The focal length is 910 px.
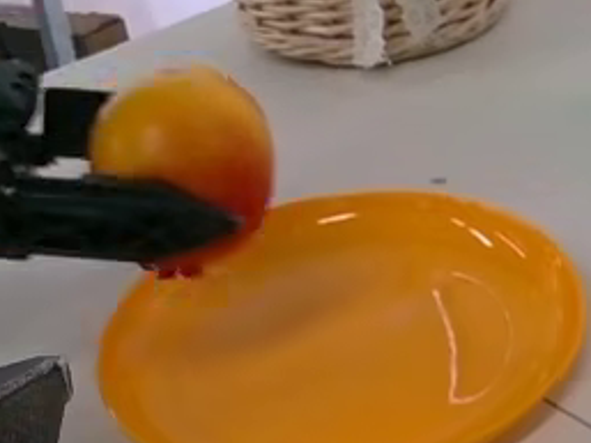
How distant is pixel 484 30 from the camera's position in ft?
2.322

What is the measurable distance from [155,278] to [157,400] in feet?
0.258

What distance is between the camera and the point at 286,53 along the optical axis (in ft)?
2.308

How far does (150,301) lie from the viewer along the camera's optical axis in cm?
41.8

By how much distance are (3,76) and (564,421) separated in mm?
239

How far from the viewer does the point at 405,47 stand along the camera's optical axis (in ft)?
2.185

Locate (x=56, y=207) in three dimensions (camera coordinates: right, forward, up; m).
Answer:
(-0.084, 0.317, 0.005)

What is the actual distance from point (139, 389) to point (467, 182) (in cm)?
22.4

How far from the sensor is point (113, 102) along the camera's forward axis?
1.113 ft

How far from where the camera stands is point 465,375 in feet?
1.155

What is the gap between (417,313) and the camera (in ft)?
1.294

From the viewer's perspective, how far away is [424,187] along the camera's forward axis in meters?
0.506

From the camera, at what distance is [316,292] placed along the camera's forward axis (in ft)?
1.383

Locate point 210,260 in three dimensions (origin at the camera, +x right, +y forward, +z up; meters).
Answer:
(-0.033, 0.351, -0.015)

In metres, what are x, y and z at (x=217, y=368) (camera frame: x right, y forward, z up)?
(-0.033, 0.382, -0.063)
